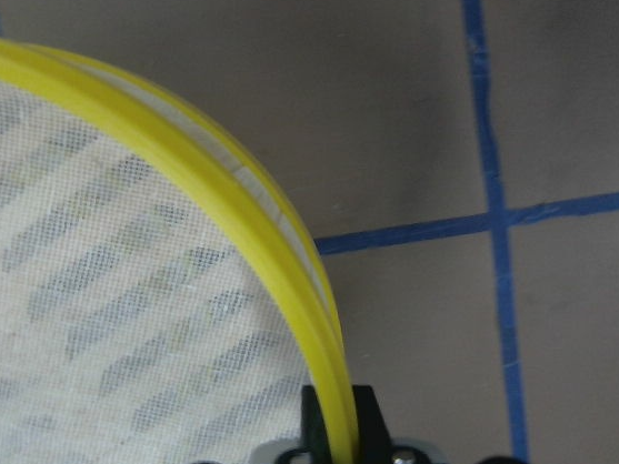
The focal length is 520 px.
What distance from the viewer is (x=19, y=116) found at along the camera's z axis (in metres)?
0.14

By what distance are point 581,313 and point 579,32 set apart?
151 millimetres

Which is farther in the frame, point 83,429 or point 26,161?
point 83,429

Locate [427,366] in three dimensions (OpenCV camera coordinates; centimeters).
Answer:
(6.7, 7.7, 29.6)

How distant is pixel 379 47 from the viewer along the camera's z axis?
0.872ft

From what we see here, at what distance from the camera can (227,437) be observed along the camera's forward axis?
0.529ft

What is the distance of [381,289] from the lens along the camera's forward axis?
287mm

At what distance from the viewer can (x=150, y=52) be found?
26.3 cm

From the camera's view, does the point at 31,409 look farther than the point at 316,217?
No

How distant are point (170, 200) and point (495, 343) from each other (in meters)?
0.22

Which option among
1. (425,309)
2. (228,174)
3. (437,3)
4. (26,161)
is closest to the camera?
(228,174)

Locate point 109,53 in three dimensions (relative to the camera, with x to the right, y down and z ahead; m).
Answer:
(-0.102, -0.091, 0.262)

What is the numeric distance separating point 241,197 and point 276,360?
0.206 ft

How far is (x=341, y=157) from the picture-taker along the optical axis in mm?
275

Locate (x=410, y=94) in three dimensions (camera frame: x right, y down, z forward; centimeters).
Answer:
(5.3, -7.1, 27.0)

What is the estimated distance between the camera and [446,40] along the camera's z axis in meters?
0.27

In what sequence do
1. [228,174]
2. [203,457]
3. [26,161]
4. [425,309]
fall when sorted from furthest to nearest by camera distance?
[425,309] > [203,457] > [26,161] > [228,174]

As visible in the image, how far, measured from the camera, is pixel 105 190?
0.14m

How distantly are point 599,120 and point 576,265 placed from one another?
3.09 inches

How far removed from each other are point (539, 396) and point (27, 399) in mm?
265

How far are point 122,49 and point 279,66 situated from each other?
8.0 cm

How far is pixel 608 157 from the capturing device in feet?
0.91

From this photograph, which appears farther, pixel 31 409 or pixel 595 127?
pixel 595 127
